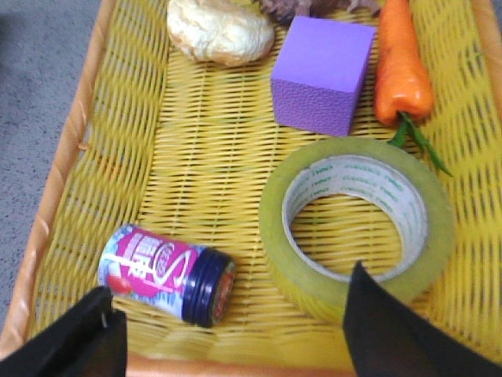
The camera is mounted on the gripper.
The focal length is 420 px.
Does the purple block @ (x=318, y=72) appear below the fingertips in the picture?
no

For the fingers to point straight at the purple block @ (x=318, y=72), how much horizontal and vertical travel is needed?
6.1 cm to the right, 4.8 cm up

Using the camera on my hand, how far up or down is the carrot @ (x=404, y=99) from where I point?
3.0 cm up

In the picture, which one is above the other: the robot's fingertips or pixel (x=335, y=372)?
the robot's fingertips

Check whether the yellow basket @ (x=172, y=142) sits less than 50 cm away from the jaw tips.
yes

